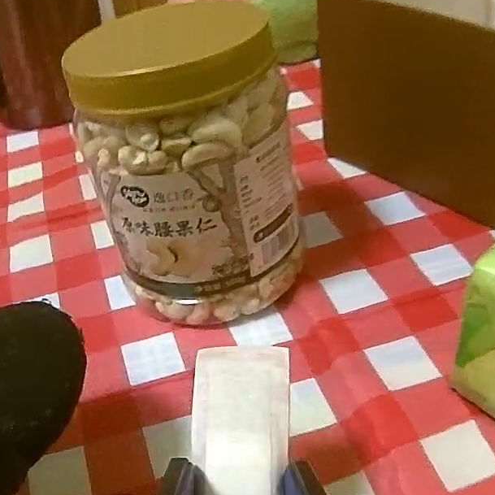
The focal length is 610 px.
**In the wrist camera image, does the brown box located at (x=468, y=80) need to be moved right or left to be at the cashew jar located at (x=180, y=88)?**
left

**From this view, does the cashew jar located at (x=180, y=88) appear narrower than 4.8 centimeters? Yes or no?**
No

